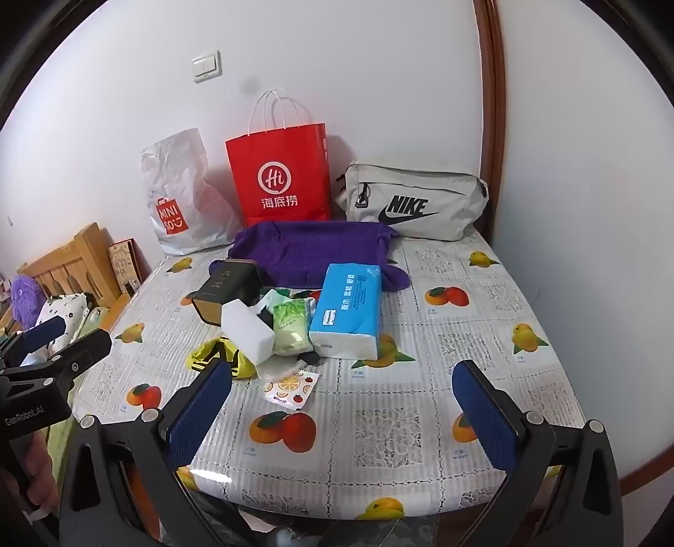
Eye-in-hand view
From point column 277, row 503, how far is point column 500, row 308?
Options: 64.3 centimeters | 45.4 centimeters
45.4 centimeters
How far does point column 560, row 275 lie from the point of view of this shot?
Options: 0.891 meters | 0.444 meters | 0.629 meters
0.444 meters
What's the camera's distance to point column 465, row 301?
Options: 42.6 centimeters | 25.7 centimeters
42.6 centimeters
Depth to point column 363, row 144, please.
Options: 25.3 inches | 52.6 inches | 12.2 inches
25.3 inches
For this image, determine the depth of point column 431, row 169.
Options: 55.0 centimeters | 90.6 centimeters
55.0 centimeters
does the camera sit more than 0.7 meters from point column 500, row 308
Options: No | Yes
No
